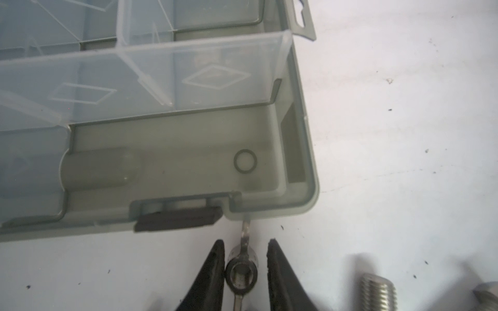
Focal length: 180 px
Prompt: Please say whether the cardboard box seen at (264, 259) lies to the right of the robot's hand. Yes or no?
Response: I'd need a view that shows the cardboard box, and this one doesn't.

